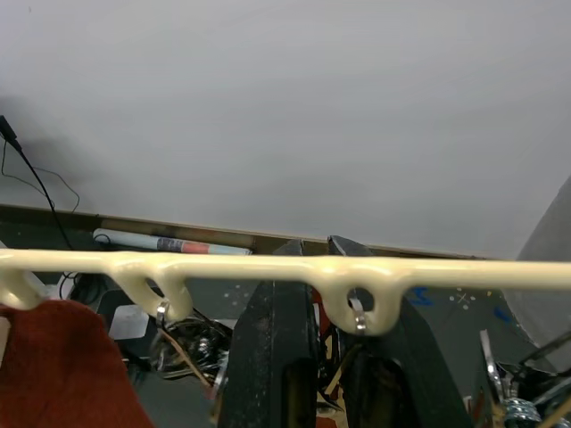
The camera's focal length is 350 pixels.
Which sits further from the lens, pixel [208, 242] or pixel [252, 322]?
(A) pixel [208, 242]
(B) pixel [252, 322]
A
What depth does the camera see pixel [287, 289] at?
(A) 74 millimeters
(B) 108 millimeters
A
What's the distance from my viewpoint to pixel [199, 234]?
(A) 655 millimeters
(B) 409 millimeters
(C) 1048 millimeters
C
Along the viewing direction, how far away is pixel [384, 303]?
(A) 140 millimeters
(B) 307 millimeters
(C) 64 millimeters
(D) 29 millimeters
C
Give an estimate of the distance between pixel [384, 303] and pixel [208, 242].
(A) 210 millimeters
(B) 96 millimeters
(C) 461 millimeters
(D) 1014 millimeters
D
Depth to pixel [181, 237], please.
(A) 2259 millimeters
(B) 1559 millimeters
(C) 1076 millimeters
C
